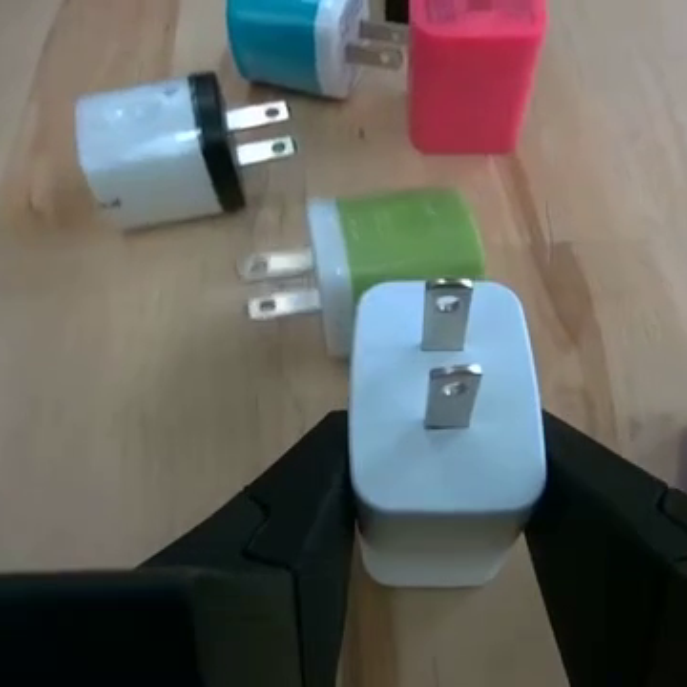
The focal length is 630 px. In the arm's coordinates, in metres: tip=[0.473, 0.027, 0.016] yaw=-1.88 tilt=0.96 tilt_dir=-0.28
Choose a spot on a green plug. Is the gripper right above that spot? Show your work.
Green plug: pixel (394, 243)
Spot straight below the gripper: (452, 445)
Offset right in the image ≈ -0.010 m
Offset up in the image ≈ 0.041 m
Image right, in the arm's axes = (cos(yaw), sin(yaw)) = (cos(-1.88), sin(-1.88)) = (-0.304, -0.953)
Image up, in the arm's axes = (-sin(yaw), cos(yaw)) = (0.953, -0.304)
Move = offset right · image right + offset up · image up = -0.010 · (-0.304, -0.953) + 0.041 · (0.953, -0.304) = (0.042, -0.003) m
New position = tip + move = (0.473, 0.027) + (0.042, -0.003) = (0.515, 0.024) m
Length of the move = √(0.042² + (-0.003)²) = 0.042 m
Lined up (within 0.02 m)? 0.042 ≥ 0.02, so no
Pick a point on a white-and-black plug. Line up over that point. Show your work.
White-and-black plug: pixel (159, 149)
Spot straight below the gripper: (452, 445)
Offset right in the image ≈ -0.064 m
Offset up in the image ≈ 0.072 m
Image right, in the arm's axes = (cos(yaw), sin(yaw)) = (cos(-1.88), sin(-1.88)) = (-0.304, -0.953)
Image up, in the arm's axes = (-sin(yaw), cos(yaw)) = (0.953, -0.304)
Move = offset right · image right + offset up · image up = -0.064 · (-0.304, -0.953) + 0.072 · (0.953, -0.304) = (0.088, 0.039) m
New position = tip + move = (0.473, 0.027) + (0.088, 0.039) = (0.561, 0.066) m
Length of the move = √(0.088² + 0.039²) = 0.096 m
Already lined up (within 0.02 m)? 0.096 ≥ 0.02, so no
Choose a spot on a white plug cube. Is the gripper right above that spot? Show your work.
White plug cube: pixel (447, 430)
Spot straight below the gripper: (452, 445)
Offset right in the image ≈ -0.002 m
Offset up in the image ≈ -0.007 m, after correcting for the viewing angle (in raw pixels, the point is above the landing spot)
Image right, in the arm's axes = (cos(yaw), sin(yaw)) = (cos(-1.88), sin(-1.88)) = (-0.304, -0.953)
Image up, in the arm's axes = (-sin(yaw), cos(yaw)) = (0.953, -0.304)
Move = offset right · image right + offset up · image up = -0.002 · (-0.304, -0.953) + (-0.007) · (0.953, -0.304) = (-0.006, 0.004) m
New position = tip + move = (0.473, 0.027) + (-0.006, 0.004) = (0.467, 0.031) m
Length of the move = √((-0.006)² + 0.004²) = 0.007 m
Lined up (within 0.02 m)? 0.007 < 0.02, so yes
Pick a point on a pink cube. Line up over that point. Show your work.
Pink cube: pixel (479, 77)
Spot straight below the gripper: (452, 445)
Offset right in the image ≈ 0.012 m
Offset up in the image ≈ 0.099 m
Image right, in the arm's axes = (cos(yaw), sin(yaw)) = (cos(-1.88), sin(-1.88)) = (-0.304, -0.953)
Image up, in the arm's axes = (-sin(yaw), cos(yaw)) = (0.953, -0.304)
Move = offset right · image right + offset up · image up = 0.012 · (-0.304, -0.953) + 0.099 · (0.953, -0.304) = (0.091, -0.042) m
New position = tip + move = (0.473, 0.027) + (0.091, -0.042) = (0.564, -0.015) m
Length of the move = √(0.091² + (-0.042)²) = 0.100 m
Already lined up (within 0.02 m)? 0.100 ≥ 0.02, so no
